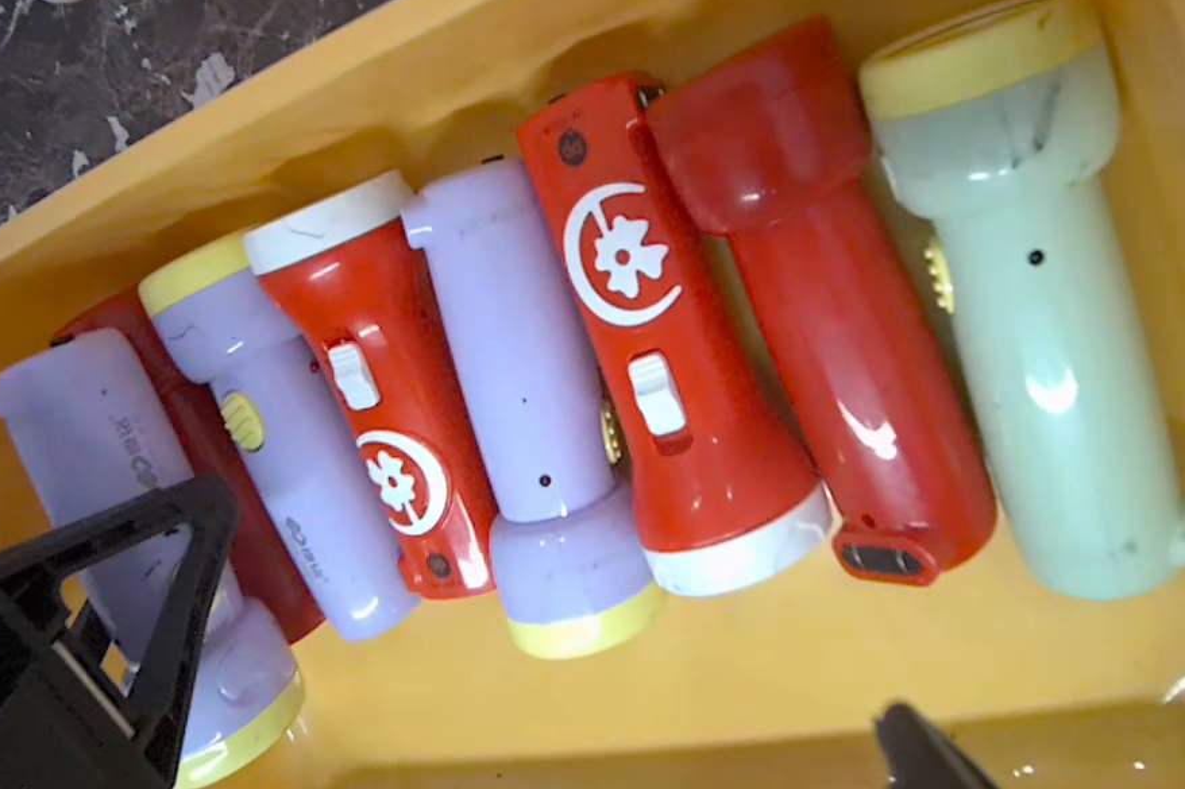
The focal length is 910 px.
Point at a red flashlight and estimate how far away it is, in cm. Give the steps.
Location: (761, 134)
Edge pixels: (731, 59), (956, 564)
Apparent size = sqrt((956 - 731)^2 + (564 - 59)^2) = 553 px
Actual size ≈ 11.6 cm
Depth = focal length * actual size / apparent size = 910 * 11.6 / 553 = 19.1 cm
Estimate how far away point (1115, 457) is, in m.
0.187
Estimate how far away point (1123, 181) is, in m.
0.195
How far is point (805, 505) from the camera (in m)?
0.215
